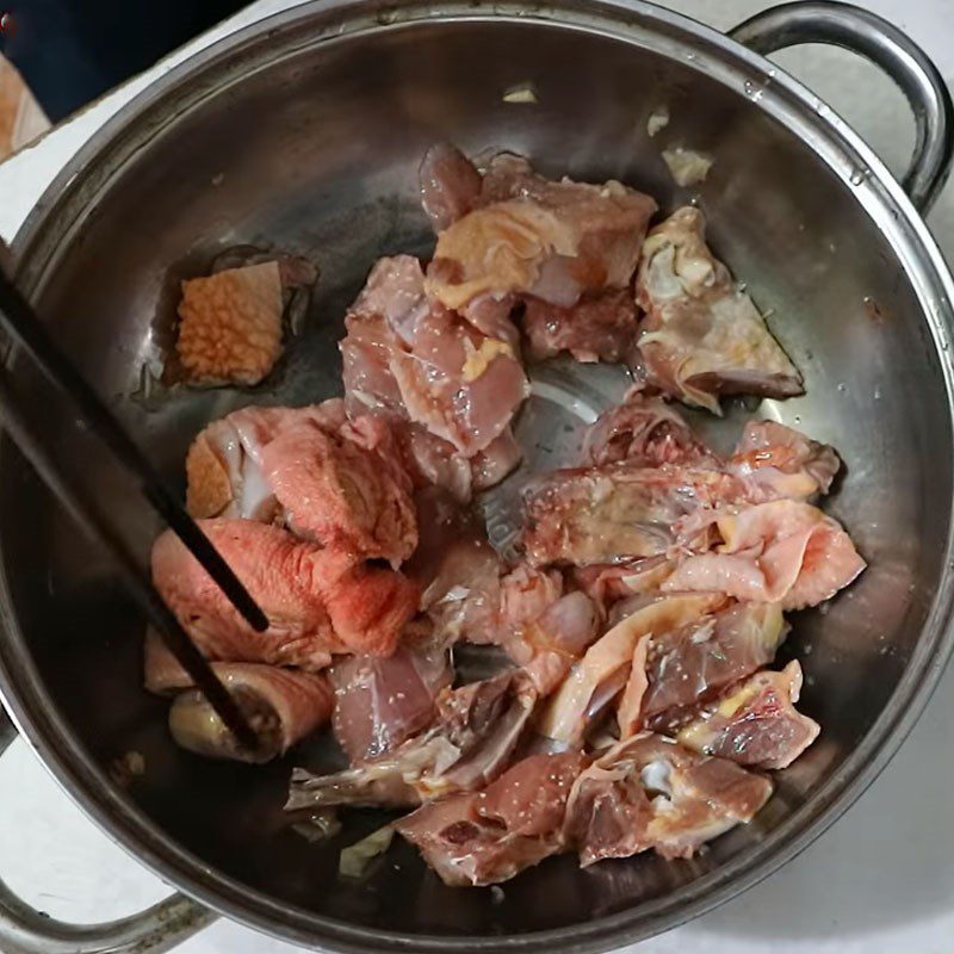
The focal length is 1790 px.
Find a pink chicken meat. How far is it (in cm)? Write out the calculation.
Pixel: (286, 595)
Edges: (153, 576), (410, 617)
Apparent size = √((410 - 153)² + (617 - 576)²) = 260 px
Actual size ≈ 8.0 cm
Depth = focal length × actual size / apparent size = 1790 × 8.0 / 260 = 55.1 cm
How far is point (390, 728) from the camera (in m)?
0.550
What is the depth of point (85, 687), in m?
0.531
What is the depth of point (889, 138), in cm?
58.7
